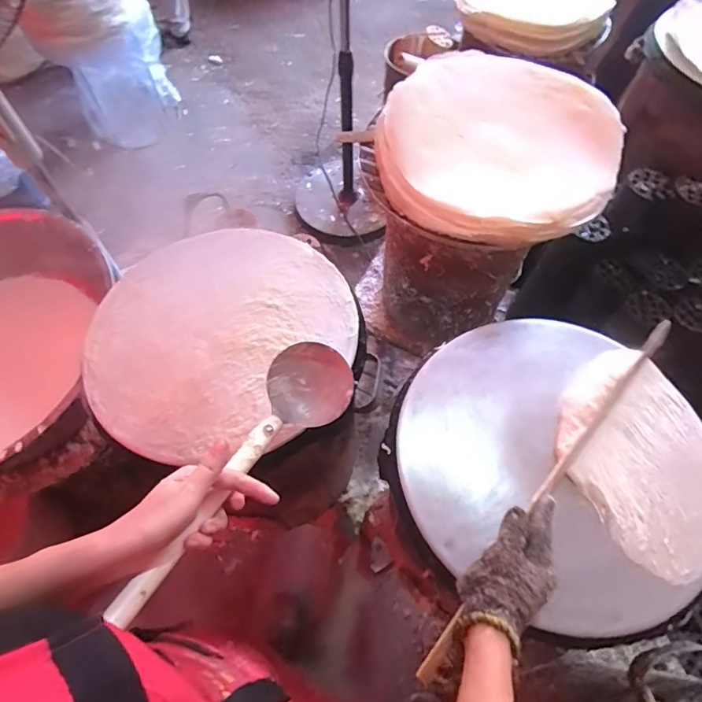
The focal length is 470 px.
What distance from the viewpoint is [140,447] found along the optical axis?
0.582m

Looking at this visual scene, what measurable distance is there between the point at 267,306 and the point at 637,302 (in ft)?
2.979

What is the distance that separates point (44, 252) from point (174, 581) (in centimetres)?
74.4

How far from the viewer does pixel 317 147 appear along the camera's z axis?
2.033 meters

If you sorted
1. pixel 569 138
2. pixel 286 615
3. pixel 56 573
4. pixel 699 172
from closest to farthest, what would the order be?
pixel 56 573 → pixel 569 138 → pixel 699 172 → pixel 286 615

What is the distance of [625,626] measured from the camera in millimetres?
486

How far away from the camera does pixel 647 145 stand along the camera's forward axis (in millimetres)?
1109

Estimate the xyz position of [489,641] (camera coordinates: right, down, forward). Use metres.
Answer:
(0.115, 0.240, 0.391)

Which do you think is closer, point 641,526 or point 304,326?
point 641,526

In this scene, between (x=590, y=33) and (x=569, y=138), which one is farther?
(x=590, y=33)

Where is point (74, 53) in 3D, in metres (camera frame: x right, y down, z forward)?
(-0.961, -1.032, 1.643)

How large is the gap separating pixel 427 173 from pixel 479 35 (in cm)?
74.4

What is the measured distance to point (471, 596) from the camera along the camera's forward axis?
0.419 meters

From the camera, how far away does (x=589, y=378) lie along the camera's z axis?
593 mm

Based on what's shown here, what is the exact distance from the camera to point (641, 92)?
3.594ft

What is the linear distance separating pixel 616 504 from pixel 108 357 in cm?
66.8

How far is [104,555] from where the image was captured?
1.163ft

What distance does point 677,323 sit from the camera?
1.078 metres

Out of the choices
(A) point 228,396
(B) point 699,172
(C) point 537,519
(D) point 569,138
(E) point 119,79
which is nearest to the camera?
(C) point 537,519

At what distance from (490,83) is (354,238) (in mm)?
952

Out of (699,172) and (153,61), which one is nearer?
(699,172)

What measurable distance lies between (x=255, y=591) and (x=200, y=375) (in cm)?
90.5

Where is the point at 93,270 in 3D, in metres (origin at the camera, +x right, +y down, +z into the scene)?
(-0.550, -0.172, 1.010)
